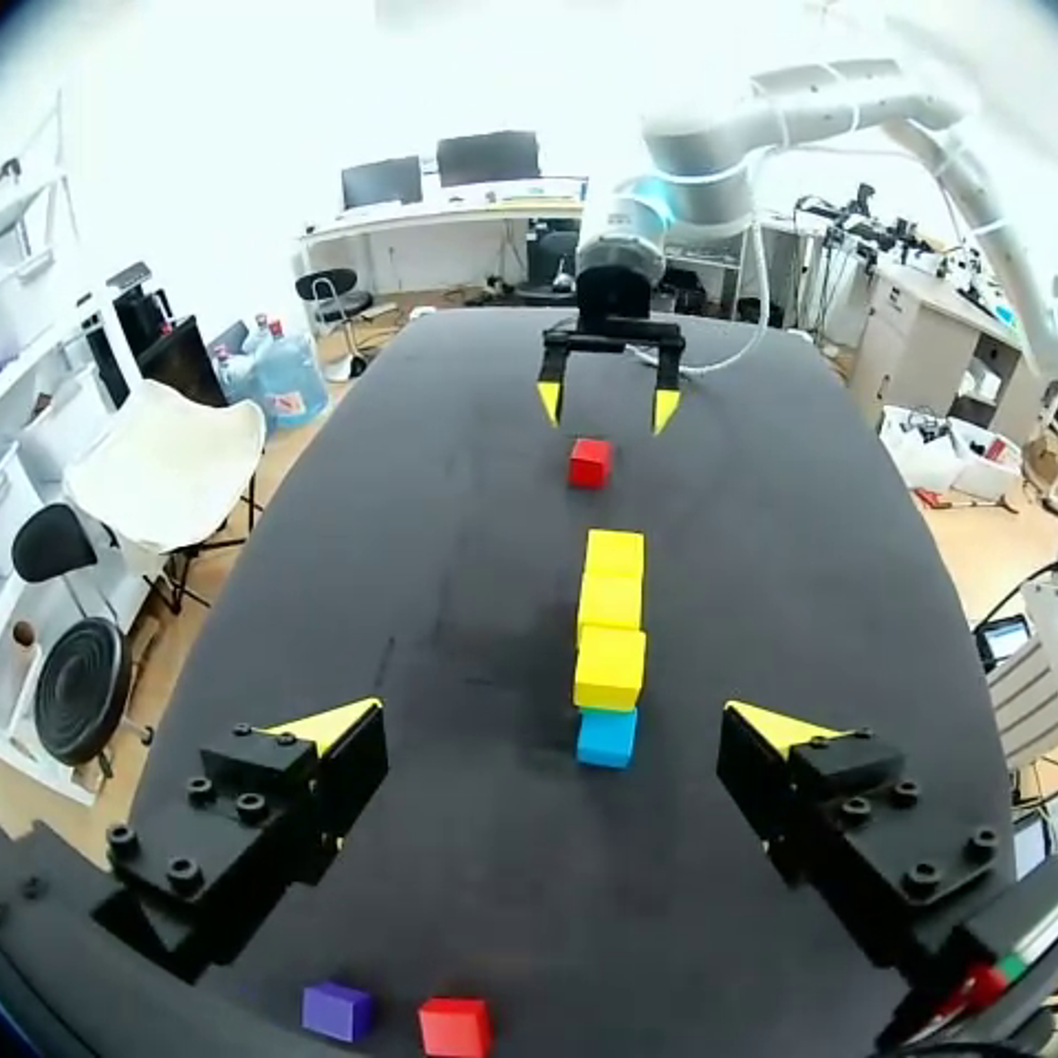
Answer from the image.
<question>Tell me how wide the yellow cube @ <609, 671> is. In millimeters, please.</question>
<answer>29 millimeters</answer>
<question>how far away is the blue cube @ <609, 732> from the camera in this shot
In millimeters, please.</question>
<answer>239 millimeters</answer>
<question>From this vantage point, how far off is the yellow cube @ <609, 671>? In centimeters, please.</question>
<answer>20.5 centimeters</answer>
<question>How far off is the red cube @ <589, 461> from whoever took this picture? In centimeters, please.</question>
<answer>39.5 centimeters</answer>
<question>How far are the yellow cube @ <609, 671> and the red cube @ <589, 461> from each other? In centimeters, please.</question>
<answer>22.8 centimeters</answer>
